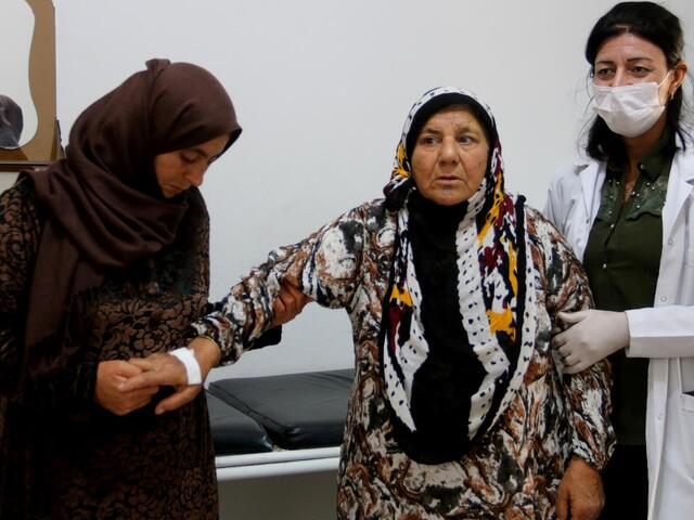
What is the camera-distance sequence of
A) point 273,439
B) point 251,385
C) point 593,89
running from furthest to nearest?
point 251,385, point 273,439, point 593,89

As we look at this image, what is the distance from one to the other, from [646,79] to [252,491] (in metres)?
1.79

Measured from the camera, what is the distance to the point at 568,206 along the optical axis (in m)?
2.03

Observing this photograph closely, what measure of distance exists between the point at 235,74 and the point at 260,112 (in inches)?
6.0

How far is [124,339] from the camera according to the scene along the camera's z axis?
4.68 ft

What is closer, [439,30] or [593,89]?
[593,89]

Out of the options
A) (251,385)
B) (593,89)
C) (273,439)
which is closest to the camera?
(593,89)

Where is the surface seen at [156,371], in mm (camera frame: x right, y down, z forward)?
(-335, 196, 1404)

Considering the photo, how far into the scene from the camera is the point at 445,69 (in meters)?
3.09

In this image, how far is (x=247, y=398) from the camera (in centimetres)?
251

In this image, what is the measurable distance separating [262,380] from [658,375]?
1371 millimetres

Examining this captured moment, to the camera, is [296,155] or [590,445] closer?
[590,445]

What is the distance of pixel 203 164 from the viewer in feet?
4.97

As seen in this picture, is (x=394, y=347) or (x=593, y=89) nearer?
(x=394, y=347)

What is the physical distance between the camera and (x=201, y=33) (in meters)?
2.68

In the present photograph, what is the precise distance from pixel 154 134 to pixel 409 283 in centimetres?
55

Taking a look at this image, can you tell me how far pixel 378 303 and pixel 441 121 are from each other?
380 mm

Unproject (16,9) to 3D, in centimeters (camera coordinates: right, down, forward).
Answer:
(-95, -72, 229)

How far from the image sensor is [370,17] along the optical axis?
9.64 ft

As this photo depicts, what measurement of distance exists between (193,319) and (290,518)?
148 cm

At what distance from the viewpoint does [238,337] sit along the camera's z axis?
155cm

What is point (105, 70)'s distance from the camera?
257cm

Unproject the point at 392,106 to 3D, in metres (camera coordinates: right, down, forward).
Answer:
(0.17, -0.58, 3.00)
